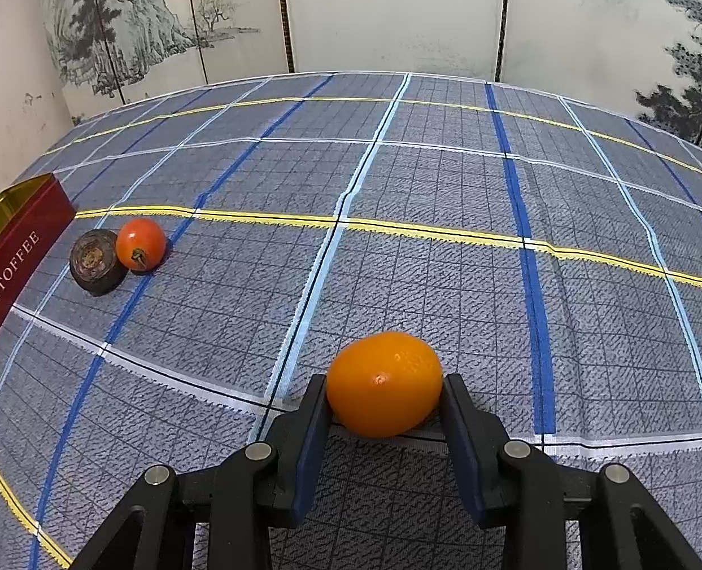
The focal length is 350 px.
Does the camera see pixel column 491, row 429 from a shorter distance than the red tomato at column 140, row 244? (yes/no)
Answer: Yes
Checking: how far is the small orange fruit at column 383, row 384 from my camera right now?
Answer: 9.8 cm
Estimate the camera's range to the dark brown fruit at column 96, row 261.
Answer: 16.9 cm
What is the true 3D distance from the dark brown fruit at column 96, row 261 to the red tomato at column 140, row 244?
Answer: 3.7 cm
Which is the more distant of pixel column 565, row 155 and pixel column 619, row 101?
Answer: Pixel column 619, row 101
What's the distance to the checked cloth at column 442, row 194 from the camera position?
Answer: 20.6 cm
Tell me the distance between the camera and pixel column 587, row 381.
Answer: 11.5 cm
